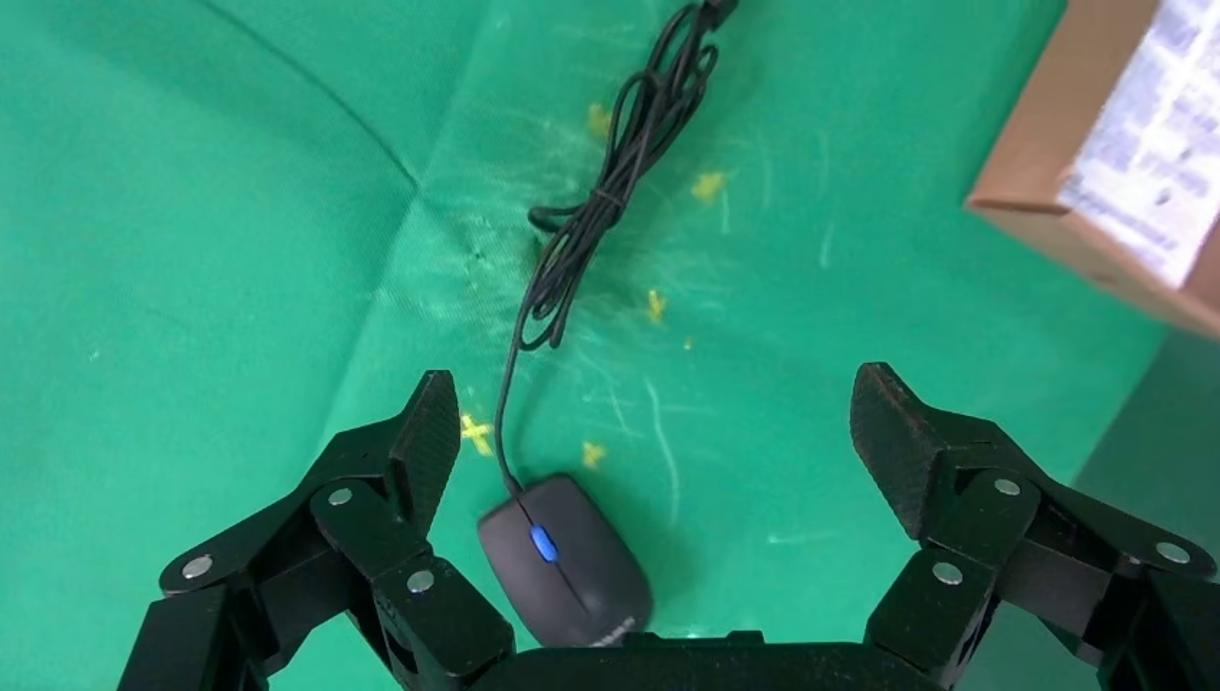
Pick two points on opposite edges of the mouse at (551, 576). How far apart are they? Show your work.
Physical size ≈ 6.1 cm
Endpoints: (512, 604), (617, 533)
Size in pixels = √((617 - 512)² + (604 - 533)²) = 127 px
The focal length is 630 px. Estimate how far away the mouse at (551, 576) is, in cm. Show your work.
Depth = focal length · physical size / size in pixels = 630 · 6.1 / 127 = 30.3 cm
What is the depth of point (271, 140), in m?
0.232
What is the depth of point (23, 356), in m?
0.233
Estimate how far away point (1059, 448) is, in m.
0.398
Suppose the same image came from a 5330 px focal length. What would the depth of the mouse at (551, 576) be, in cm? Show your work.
Depth = focal length · physical size / size in pixels = 5330 · 6.1 / 127 = 256.0 cm
